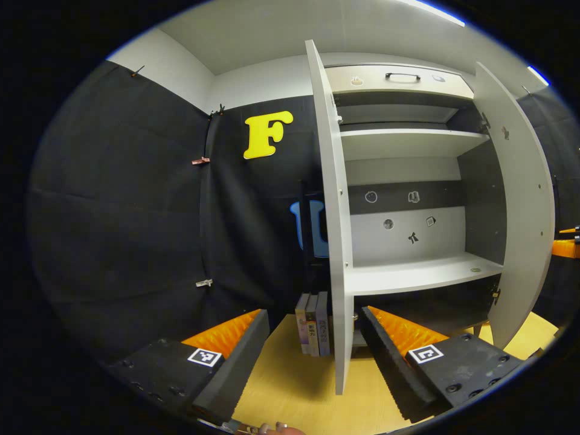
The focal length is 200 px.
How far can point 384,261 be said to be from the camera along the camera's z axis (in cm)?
66.5

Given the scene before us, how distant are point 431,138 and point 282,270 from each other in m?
0.885

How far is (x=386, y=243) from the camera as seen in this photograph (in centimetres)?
66.5

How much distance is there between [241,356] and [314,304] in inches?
22.26

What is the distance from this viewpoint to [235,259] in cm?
95.0

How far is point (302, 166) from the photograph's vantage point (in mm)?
927

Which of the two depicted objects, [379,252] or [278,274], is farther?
[278,274]

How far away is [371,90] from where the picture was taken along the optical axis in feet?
1.381

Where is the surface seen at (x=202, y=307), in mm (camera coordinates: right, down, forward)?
(-444, 493, 790)

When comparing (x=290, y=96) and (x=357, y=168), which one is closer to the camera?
(x=357, y=168)

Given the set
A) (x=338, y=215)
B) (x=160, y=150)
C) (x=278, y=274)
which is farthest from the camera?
(x=278, y=274)

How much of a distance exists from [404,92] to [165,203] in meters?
0.986

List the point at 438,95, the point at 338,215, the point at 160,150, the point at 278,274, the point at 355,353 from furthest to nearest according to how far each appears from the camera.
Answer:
the point at 278,274 → the point at 160,150 → the point at 355,353 → the point at 438,95 → the point at 338,215

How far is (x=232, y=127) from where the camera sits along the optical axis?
38.98 inches

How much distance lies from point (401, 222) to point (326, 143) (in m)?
0.597

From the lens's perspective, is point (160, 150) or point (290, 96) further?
point (290, 96)

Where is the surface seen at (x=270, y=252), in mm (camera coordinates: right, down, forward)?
(-95, 195, 928)

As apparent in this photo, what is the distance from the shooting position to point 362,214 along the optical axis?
69.7 centimetres

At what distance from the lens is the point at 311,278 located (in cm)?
90.8

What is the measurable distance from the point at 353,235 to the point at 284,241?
0.356 meters

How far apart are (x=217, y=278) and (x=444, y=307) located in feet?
3.445

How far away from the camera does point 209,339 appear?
0.294 feet

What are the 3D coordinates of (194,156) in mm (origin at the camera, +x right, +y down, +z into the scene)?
(-505, -357, 873)
